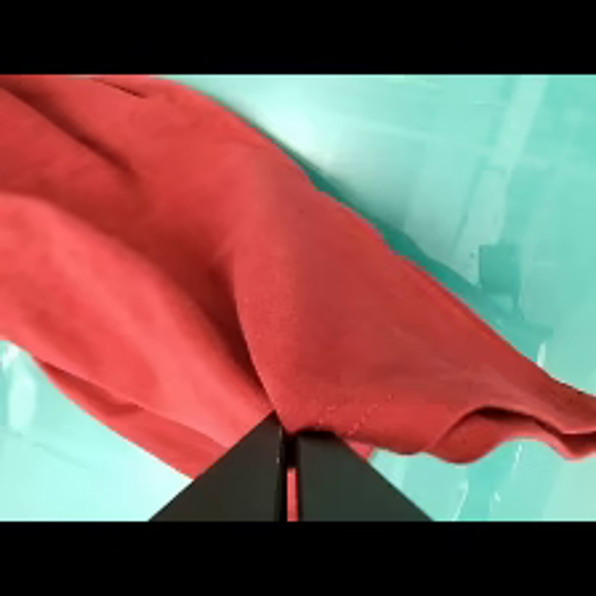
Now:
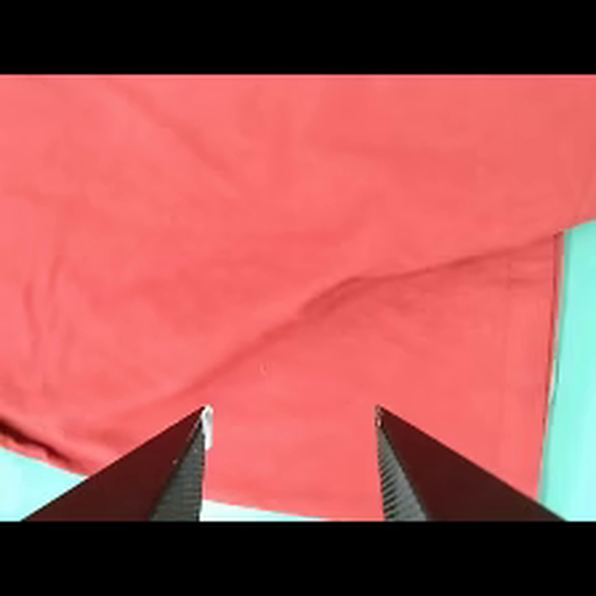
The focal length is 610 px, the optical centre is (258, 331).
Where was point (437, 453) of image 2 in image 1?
on the gripper
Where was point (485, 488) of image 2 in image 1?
on the gripper
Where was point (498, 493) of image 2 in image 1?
on the gripper
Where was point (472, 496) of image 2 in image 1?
on the gripper
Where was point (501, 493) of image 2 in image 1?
on the gripper
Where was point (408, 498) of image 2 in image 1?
on the gripper
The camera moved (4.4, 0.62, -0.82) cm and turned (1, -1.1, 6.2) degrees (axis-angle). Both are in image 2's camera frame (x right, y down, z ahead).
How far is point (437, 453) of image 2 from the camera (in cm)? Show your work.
Match in image 1: it moves with the camera, so can't triangulate
Depth by eye ≈ 13.2 cm
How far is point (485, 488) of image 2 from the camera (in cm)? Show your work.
Match in image 1: it moves with the camera, so can't triangulate
Depth by eye ≈ 11.4 cm
